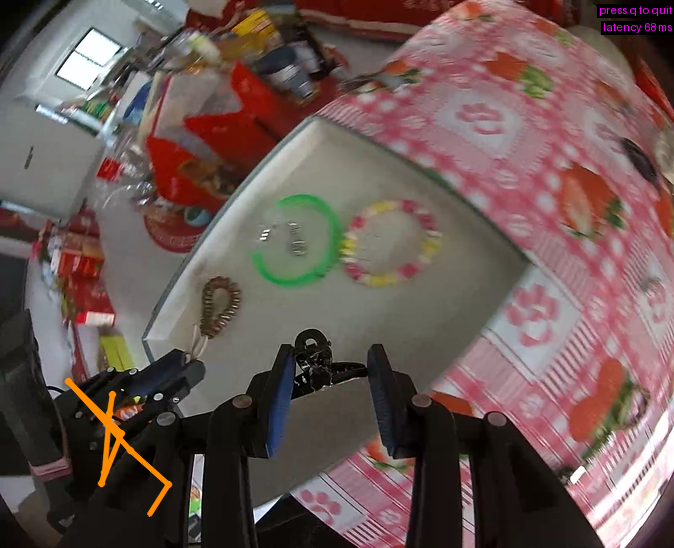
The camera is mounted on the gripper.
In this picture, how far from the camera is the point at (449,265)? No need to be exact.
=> Seen from the camera, the point at (449,265) lies at a depth of 7 inches.
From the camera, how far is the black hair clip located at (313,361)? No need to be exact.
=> The depth of the black hair clip located at (313,361) is 4 inches.
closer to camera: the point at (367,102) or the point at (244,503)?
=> Depth-wise, of the point at (367,102) and the point at (244,503), the nearer is the point at (244,503).
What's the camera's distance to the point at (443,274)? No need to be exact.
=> Along the camera's viewing axis, the point at (443,274) is 7 inches out.
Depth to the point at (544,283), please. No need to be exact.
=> Measured from the camera, the point at (544,283) is 6 inches away.
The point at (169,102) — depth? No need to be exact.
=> Along the camera's viewing axis, the point at (169,102) is 17 inches out.
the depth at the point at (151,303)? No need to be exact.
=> The point at (151,303) lies at roughly 45 inches from the camera.
